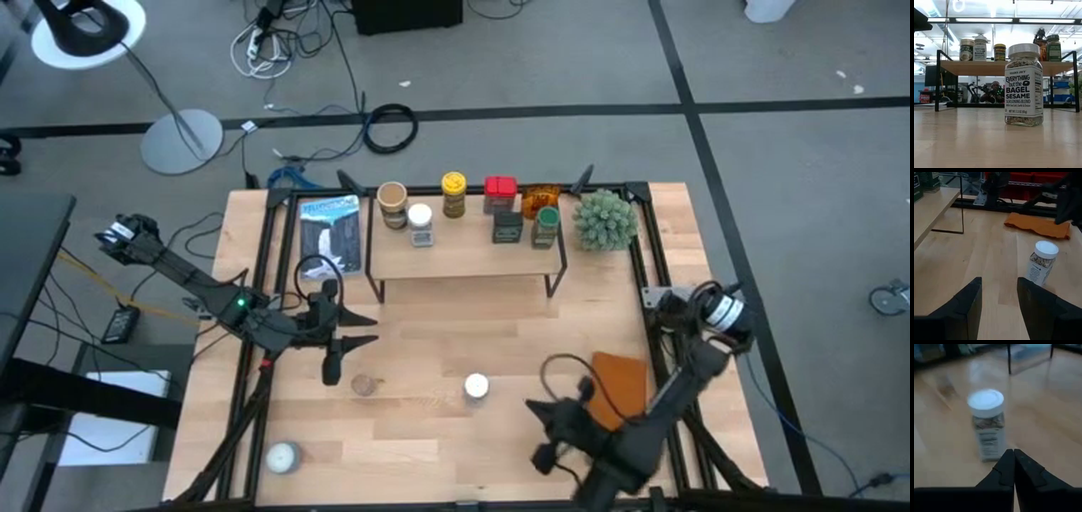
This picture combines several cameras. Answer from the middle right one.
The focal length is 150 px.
- forward gap from the jaw tips along the tool axis to the jar located at 1041,262: 18.2 centimeters
- the jar located at 1041,262 lateral offset from the fingertips: 9.8 centimeters to the right
